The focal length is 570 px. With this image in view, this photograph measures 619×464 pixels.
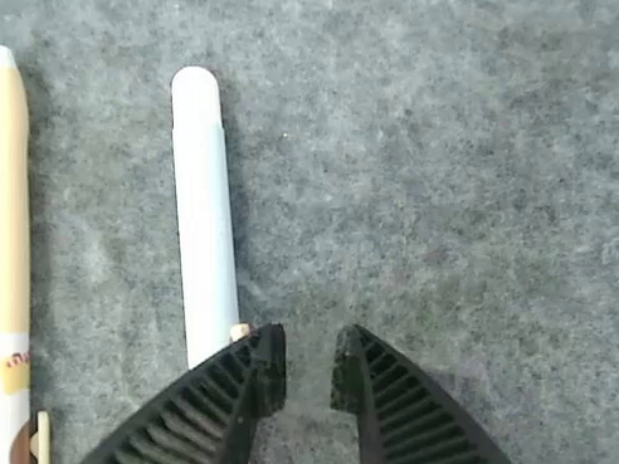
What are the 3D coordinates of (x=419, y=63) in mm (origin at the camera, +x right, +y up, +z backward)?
(29, 44, -149)

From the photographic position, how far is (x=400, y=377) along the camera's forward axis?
110mm

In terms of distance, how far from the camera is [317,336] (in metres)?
0.14

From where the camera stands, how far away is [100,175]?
142mm

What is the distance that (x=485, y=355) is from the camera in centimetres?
13.6

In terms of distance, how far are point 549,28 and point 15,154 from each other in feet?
0.45

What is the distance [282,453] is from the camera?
13.2 centimetres

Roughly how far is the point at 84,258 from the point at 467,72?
10.7 centimetres

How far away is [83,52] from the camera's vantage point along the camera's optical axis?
148 millimetres

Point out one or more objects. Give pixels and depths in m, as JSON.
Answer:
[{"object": "white pen", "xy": [203, 208], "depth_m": 0.133}, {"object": "yellow pen", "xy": [0, 264], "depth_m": 0.131}]

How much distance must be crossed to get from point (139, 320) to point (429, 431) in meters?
0.07

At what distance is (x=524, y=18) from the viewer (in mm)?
152

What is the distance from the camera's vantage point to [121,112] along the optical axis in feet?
0.48

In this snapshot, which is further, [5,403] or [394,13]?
[394,13]

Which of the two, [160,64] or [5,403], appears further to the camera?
[160,64]

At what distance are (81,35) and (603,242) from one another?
0.467ft

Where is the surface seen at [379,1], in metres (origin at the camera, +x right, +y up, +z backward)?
(0.019, 0.061, -0.152)
